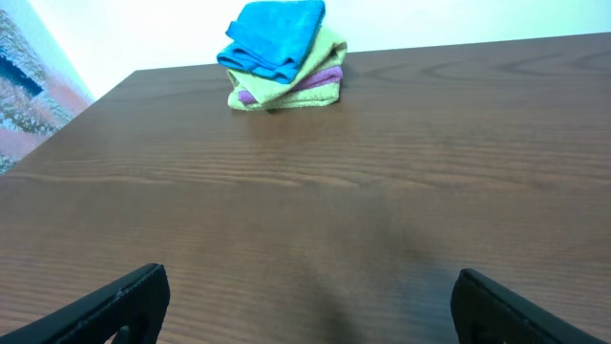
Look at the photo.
How far do I shift left or right to line up with the bright blue cloth located at (272, 32)? (Unit: millimeters) Leave out the unit. Positive means right.
-50
how far till the fingertips are even with the bright blue cloth located at (272, 32)
(Unit: millimeters) Leave out the unit.
401
